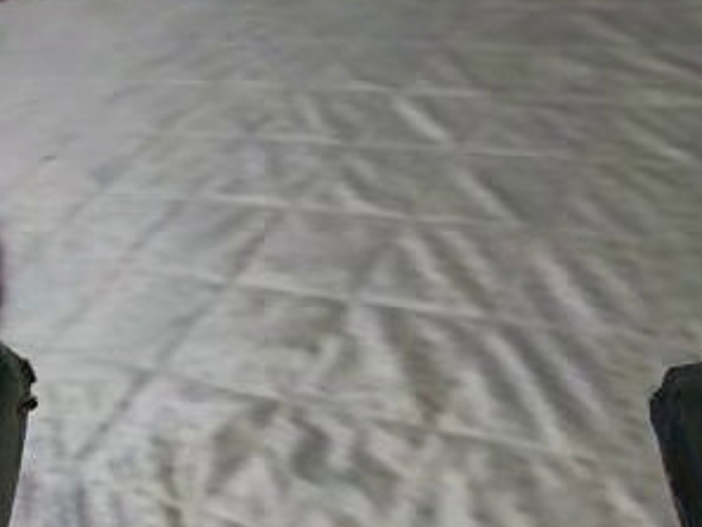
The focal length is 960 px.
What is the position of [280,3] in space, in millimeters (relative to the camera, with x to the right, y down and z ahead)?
(-81, -289, 1092)

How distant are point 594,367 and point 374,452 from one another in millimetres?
137

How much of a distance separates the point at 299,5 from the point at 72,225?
420 millimetres

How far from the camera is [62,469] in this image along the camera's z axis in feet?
1.84

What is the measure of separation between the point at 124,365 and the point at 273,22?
21.19 inches

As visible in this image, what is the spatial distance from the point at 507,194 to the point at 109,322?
0.994ft

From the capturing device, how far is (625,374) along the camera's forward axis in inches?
21.67

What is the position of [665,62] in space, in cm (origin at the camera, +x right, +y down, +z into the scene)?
(26.1, -16.6, 84.0)

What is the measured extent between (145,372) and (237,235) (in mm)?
153

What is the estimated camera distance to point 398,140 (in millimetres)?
804

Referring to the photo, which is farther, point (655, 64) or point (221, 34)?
point (221, 34)

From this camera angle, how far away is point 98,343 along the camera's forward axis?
2.147 ft

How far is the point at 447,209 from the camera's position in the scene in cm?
71.3

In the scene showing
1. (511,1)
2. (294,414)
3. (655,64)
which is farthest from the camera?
(511,1)

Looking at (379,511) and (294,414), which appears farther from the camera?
(294,414)

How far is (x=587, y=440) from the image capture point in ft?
1.69

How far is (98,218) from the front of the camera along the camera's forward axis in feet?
2.58

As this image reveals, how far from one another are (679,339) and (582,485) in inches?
4.94

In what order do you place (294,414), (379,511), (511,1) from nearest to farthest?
(379,511)
(294,414)
(511,1)

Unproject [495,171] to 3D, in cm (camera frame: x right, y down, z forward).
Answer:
(10.8, -6.8, 74.5)

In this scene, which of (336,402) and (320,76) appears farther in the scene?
(320,76)

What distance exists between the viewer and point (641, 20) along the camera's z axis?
35.88 inches

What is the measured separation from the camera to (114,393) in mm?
608
